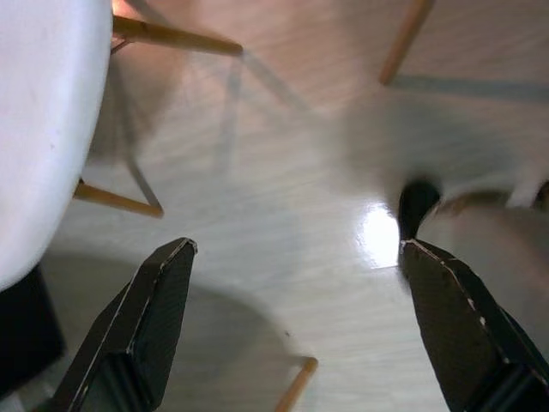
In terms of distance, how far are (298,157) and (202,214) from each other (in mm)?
225

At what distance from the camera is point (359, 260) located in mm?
633

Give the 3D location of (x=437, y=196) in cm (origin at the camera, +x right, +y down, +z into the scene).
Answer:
(26.3, -1.5, 57.3)

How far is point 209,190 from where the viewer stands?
682mm

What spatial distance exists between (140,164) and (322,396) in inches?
23.67

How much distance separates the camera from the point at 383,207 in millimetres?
606

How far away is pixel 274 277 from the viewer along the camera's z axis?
2.236 feet

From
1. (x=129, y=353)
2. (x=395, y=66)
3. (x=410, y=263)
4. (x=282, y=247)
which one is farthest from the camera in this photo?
(x=282, y=247)

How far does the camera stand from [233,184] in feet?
2.181

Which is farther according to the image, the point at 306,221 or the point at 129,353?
the point at 306,221

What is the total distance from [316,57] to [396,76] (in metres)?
0.132

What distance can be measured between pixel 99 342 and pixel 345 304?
0.630 metres

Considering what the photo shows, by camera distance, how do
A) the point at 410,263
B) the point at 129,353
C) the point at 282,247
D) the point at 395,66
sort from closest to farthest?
the point at 129,353 → the point at 410,263 → the point at 395,66 → the point at 282,247

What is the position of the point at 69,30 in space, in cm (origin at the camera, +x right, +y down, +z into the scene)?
(-13.7, -11.6, 23.0)

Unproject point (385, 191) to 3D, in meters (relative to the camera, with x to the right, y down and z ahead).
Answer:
(0.186, -0.023, 0.600)

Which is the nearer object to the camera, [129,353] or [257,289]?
[129,353]

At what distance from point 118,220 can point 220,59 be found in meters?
0.405

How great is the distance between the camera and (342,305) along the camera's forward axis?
65.8cm

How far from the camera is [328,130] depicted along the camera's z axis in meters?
0.602

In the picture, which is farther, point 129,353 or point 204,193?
point 204,193

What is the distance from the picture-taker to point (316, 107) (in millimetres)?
596

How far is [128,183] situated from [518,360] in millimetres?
765

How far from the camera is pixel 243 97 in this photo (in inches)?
24.71
